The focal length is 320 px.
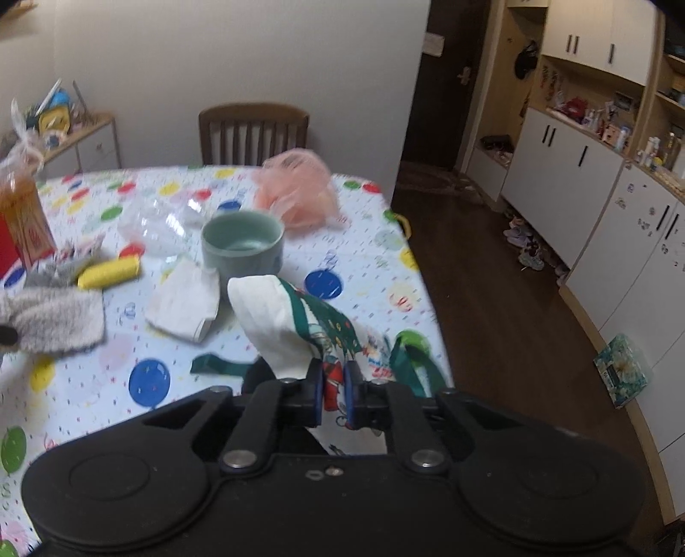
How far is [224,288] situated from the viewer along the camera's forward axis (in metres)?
0.302

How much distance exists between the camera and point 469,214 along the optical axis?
2216 mm

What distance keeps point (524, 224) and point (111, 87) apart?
2.638 meters

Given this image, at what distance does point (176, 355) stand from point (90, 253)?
7.72 inches

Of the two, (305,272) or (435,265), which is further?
(435,265)

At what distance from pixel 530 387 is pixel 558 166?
4.595 ft

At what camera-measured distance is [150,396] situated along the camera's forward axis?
23.4 centimetres

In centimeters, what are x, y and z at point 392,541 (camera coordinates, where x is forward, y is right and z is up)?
(3.9, 0.9, -4.0)

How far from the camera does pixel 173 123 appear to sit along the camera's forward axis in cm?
105.0

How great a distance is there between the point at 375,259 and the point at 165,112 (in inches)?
46.21

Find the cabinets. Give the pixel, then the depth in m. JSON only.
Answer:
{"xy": [570, 202], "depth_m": 1.494}

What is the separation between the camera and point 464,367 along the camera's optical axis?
1193mm

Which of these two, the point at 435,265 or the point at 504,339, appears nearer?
the point at 504,339

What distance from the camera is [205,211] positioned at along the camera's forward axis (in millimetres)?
410

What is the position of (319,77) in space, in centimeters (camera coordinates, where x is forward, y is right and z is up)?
(101.1, -6.2, 80.8)

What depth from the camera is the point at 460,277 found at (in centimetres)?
162.2

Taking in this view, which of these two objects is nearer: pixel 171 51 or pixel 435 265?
pixel 171 51

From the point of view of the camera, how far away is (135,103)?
37.40 inches
